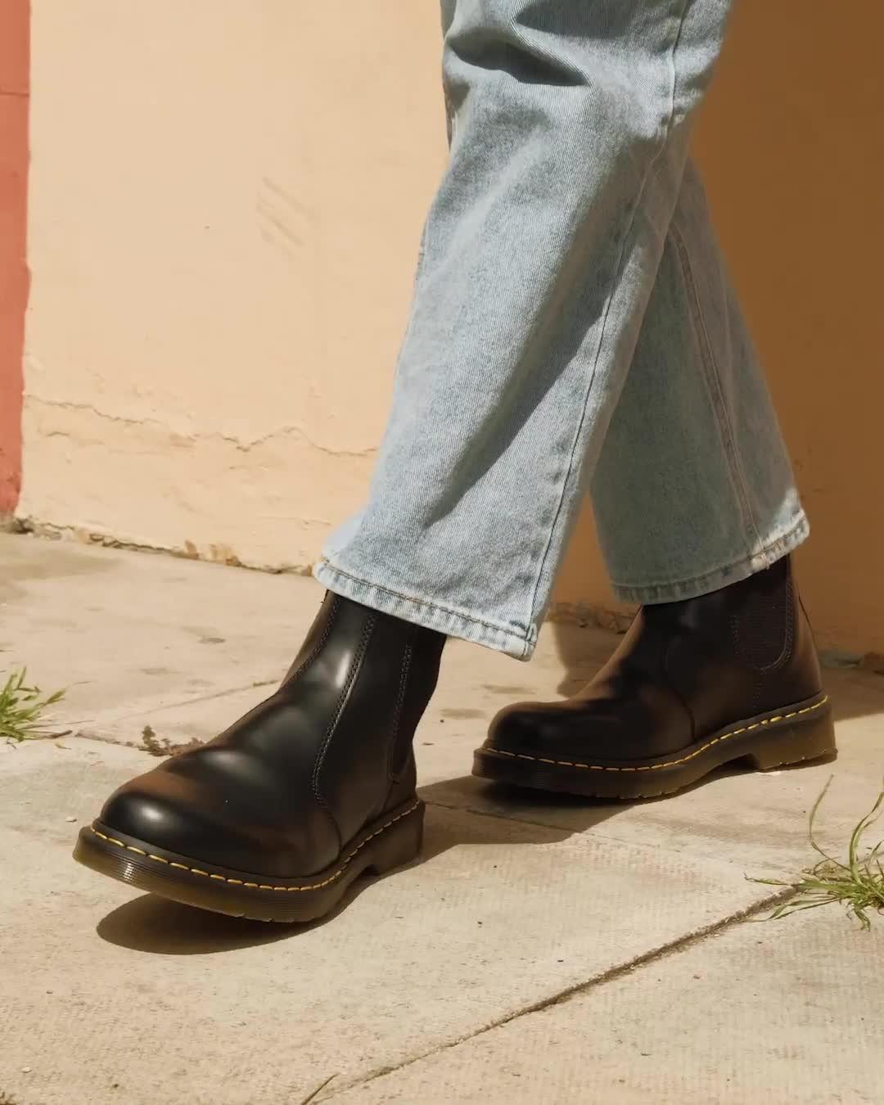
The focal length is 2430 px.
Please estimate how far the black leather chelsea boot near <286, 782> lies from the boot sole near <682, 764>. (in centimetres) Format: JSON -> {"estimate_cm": 40.6}
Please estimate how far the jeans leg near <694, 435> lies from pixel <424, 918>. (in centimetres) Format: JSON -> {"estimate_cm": 49.0}
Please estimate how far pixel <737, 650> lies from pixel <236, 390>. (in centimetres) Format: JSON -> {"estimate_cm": 108.2}
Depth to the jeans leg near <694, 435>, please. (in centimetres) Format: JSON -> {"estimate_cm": 194.5}
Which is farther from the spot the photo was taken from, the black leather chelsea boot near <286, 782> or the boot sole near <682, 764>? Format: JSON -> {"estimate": "boot sole"}
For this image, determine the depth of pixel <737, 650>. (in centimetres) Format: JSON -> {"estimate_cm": 198.8}
